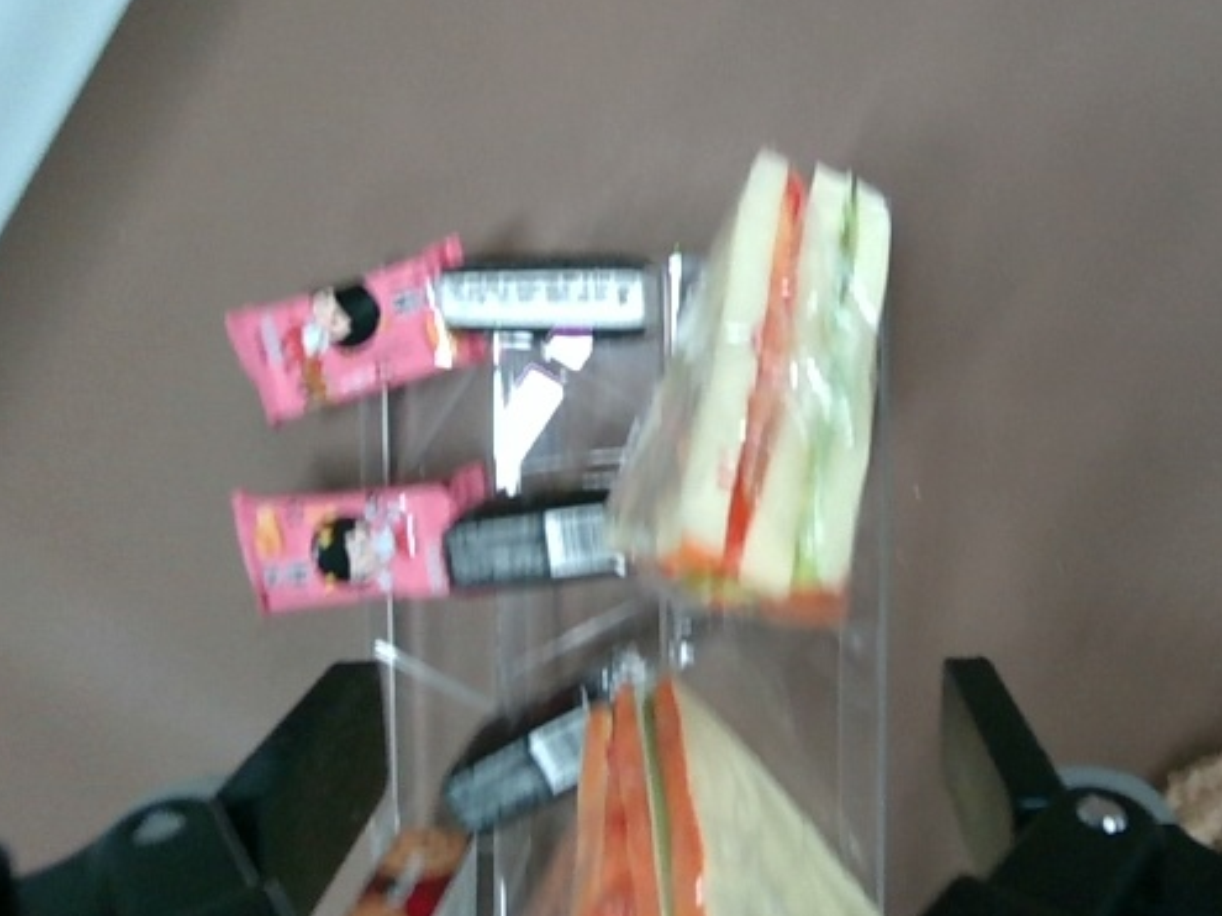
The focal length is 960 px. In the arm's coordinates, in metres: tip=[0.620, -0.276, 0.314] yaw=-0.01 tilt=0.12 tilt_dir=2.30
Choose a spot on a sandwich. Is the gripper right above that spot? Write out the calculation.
Sandwich: at (739, 487)
Going straight down, the gripper lands at: (716, 557)
Error right in the image: about 0.005 m
Error up in the image: about 0.015 m
Image right, in the arm's axes = (cos(yaw), sin(yaw)) = (cos(-0.01), sin(-0.01)) = (1.000, -0.010)
Image up, in the arm's axes = (-sin(yaw), cos(yaw)) = (0.010, 1.000)
Move = error right * image right + error up * image up = 0.005 * (1.000, -0.010) + 0.015 * (0.010, 1.000) = (0.005, 0.015) m
Target = tip + move = (0.620, -0.276) + (0.005, 0.015) = (0.625, -0.261) m
Distance to move = sqrt(0.005^2 + 0.015^2) = 0.016 m
Lined up (within 0.02 m)? 0.016 < 0.02, so yes
